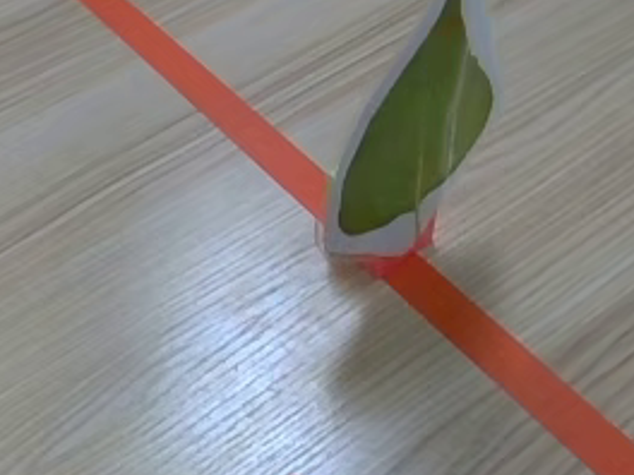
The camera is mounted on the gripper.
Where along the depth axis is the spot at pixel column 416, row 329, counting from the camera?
37.5 centimeters.
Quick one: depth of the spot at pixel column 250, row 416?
34.8 centimeters.
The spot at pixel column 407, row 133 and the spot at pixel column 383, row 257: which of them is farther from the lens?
The spot at pixel column 383, row 257.
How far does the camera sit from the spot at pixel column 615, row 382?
36.0 centimeters.
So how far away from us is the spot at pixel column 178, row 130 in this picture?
45.0 centimeters.
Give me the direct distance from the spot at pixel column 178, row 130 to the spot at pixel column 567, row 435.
22.3 centimeters.
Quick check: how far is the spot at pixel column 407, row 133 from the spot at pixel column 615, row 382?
12.3 centimeters.
